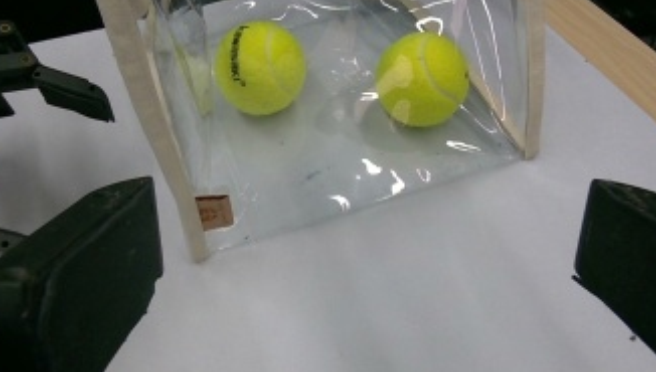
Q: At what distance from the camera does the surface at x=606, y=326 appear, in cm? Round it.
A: 25 cm.
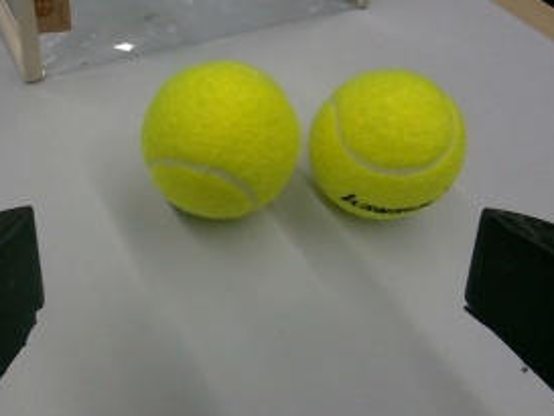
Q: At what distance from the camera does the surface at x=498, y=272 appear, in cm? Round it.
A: 9 cm.
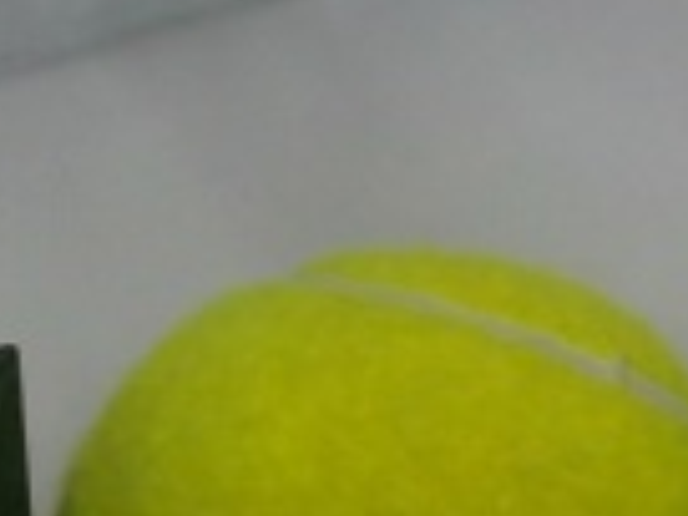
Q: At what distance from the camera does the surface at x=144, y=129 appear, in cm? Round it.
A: 17 cm.
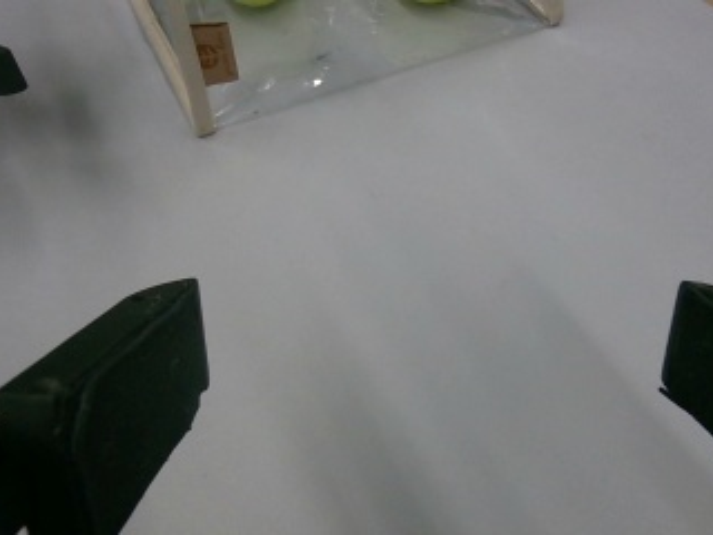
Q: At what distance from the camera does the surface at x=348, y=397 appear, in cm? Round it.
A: 19 cm.
